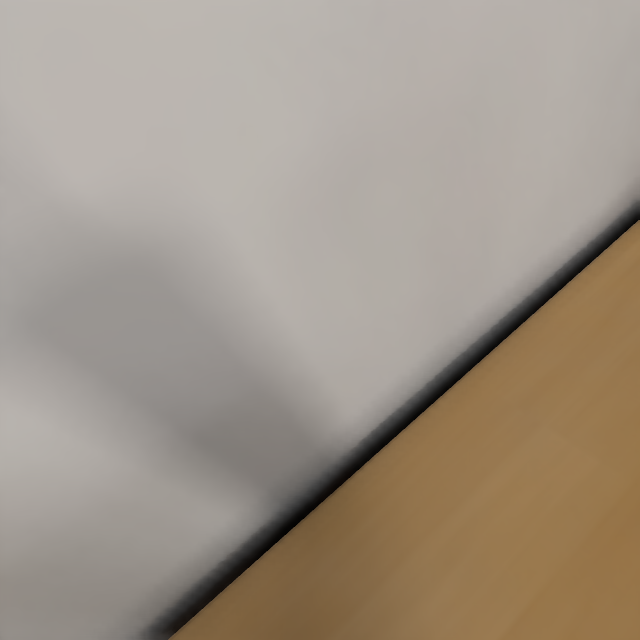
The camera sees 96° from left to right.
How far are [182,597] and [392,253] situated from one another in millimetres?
304

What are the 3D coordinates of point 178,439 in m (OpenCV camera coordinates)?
(-0.079, 0.067, 0.160)

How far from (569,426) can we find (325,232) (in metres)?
0.218

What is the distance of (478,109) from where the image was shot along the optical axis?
166 millimetres

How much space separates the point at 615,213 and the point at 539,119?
0.219 metres

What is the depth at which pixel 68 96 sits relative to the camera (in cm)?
8.8

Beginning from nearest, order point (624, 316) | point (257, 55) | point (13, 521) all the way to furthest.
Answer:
point (257, 55) < point (13, 521) < point (624, 316)

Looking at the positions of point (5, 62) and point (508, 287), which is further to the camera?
point (508, 287)

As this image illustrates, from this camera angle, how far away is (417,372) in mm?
254

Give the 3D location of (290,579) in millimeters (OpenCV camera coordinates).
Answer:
(-21, 182, 201)

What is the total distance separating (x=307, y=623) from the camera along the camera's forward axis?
182 mm

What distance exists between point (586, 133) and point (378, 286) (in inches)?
8.64

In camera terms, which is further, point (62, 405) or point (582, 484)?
point (582, 484)

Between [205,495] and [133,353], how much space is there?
118 mm

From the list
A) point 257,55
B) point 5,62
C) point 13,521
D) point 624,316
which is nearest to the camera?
point 5,62

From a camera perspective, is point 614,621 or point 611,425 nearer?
point 614,621

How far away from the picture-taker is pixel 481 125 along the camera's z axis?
172 millimetres

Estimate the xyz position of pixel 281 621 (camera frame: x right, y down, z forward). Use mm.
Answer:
(-25, 197, 187)

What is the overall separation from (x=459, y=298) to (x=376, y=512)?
17.8 cm

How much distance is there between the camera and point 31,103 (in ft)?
0.278

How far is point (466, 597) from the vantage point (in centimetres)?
16.4

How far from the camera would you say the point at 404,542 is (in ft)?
0.629

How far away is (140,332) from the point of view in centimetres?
12.6
